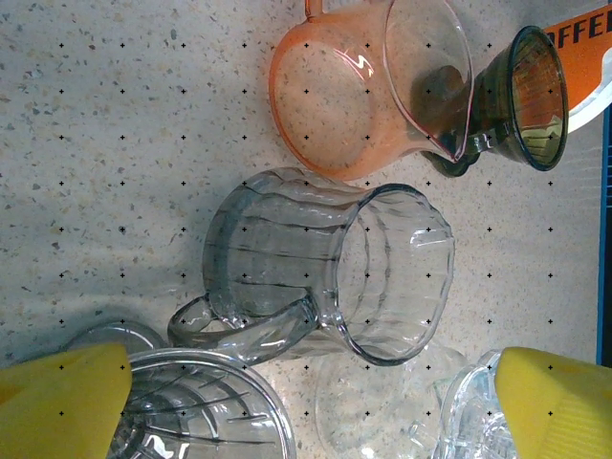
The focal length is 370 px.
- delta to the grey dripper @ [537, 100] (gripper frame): Right: 19 cm; up: 3 cm; forward: 26 cm.
